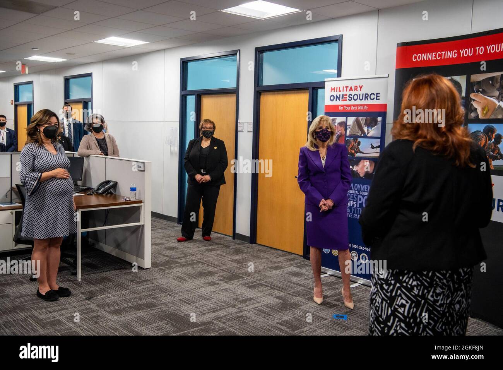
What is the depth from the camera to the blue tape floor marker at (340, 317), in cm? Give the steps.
Edges: (332, 316), (347, 317)
Real span parallel to the image plane ≈ 11.0 cm
Span in the image = sqrt((347 - 332)^2 + (317 - 316)^2) = 15 px
Focal length ≈ 450 px
Depth = focal length * real span / span in the image = 450 * 11.0 / 15 = 330.0 cm
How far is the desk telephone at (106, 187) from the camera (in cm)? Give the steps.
Edges: (92, 190), (117, 184)
Real span parallel to the image plane ≈ 25.6 cm
Span in the image = sqrt((117 - 92)^2 + (190 - 184)^2) = 26 px
Depth = focal length * real span / span in the image = 450 * 25.6 / 26 = 443.1 cm
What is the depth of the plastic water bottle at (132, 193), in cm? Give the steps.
Edges: (133, 183), (132, 200)
Real span parallel to the image plane ≈ 16.0 cm
Span in the image = sqrt((133 - 132)^2 + (200 - 183)^2) = 17 px
Depth = focal length * real span / span in the image = 450 * 16.0 / 17 = 423.5 cm
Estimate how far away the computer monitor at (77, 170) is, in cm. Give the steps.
Edges: (75, 156), (75, 184)
Real span parallel to the image plane ≈ 30.8 cm
Span in the image = 184 - 156 = 28 px
Depth = focal length * real span / span in the image = 450 * 30.8 / 28 = 495.0 cm
